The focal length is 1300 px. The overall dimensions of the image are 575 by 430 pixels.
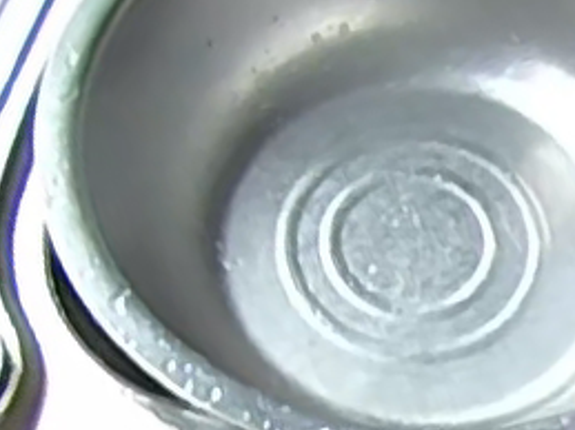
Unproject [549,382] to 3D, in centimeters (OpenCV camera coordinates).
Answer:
(11.7, 7.5, 58.1)

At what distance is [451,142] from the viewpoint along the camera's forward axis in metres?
0.66

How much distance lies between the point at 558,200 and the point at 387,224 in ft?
0.28

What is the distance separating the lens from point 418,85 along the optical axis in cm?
66.8

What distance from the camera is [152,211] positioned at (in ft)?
1.96

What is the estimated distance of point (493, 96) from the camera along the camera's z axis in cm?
66.4

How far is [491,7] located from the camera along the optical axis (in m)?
0.65

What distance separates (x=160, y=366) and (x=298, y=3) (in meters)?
0.24

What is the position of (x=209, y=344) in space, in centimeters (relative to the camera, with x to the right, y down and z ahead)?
(-3.4, 5.7, 58.1)

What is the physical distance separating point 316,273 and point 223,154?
0.08m

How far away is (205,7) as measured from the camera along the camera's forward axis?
24.75 inches

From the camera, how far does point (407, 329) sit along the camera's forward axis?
0.60 metres

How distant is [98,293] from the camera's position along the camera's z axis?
0.49 m

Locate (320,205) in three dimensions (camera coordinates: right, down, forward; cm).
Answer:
(1.7, -0.5, 64.3)

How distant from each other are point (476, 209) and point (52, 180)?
0.22 m

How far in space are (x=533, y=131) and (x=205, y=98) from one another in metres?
0.17

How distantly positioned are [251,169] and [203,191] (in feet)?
0.11

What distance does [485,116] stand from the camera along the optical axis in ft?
2.17
